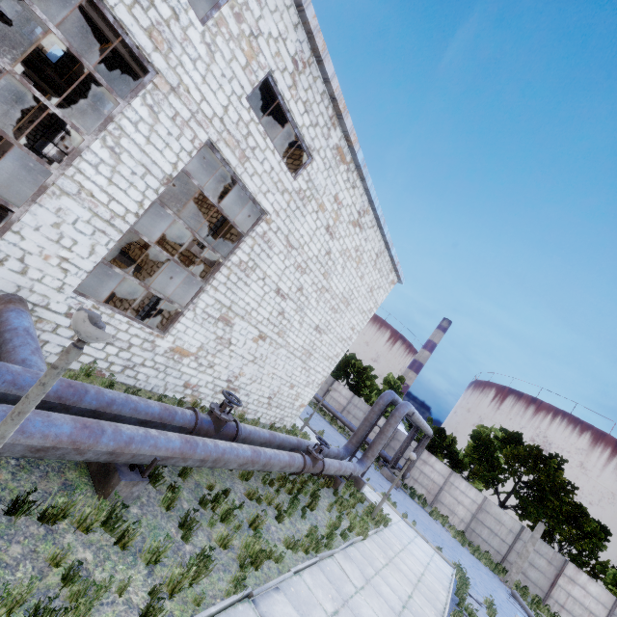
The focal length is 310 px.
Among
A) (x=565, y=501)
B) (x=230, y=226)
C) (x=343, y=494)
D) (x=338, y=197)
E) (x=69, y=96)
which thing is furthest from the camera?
(x=565, y=501)

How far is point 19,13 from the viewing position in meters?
16.9

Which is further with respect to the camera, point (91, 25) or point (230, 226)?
point (91, 25)

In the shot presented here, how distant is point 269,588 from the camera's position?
19.7ft

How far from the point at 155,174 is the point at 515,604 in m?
27.0

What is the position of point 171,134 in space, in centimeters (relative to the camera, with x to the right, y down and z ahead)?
(-329, -416, 738)

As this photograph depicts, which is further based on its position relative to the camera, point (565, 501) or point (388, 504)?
point (565, 501)

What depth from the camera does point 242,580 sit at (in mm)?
5340

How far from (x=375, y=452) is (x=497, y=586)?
1259 cm

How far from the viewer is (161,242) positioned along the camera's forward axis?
14.1 metres

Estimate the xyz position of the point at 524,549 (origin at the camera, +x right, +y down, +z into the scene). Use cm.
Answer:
(1443, 1603, 2056)

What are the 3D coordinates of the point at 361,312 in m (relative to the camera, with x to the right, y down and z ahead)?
(2.98, 0.25, 17.52)

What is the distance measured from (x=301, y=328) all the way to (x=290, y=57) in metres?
9.73

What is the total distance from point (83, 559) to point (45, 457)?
59.2 inches

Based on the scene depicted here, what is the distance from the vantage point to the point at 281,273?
1190 cm

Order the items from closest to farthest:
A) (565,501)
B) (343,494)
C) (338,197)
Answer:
(338,197) → (343,494) → (565,501)

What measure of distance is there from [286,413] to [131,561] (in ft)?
40.3

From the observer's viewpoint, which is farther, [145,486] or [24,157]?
[24,157]

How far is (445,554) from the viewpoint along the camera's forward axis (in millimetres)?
16922

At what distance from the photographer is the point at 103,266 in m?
15.5

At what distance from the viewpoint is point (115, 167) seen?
272 inches

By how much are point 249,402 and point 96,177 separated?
10.3 metres

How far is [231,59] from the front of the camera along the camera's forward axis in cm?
757
